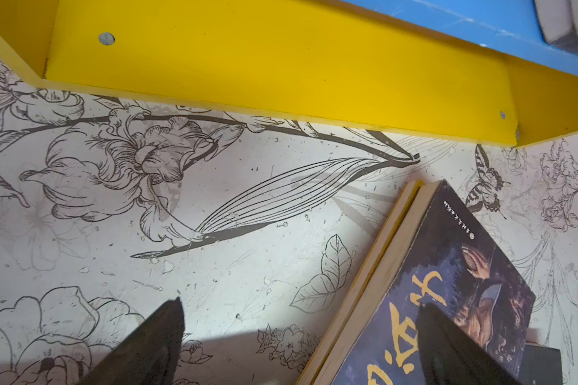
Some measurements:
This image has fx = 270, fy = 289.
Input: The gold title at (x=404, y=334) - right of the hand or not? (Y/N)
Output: Y
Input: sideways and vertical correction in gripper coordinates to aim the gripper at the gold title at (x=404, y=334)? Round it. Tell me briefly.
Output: You'd move 0.08m right and 0.10m down.
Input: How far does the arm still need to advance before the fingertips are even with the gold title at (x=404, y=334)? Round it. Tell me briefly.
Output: 0.06m in the pointing direction.
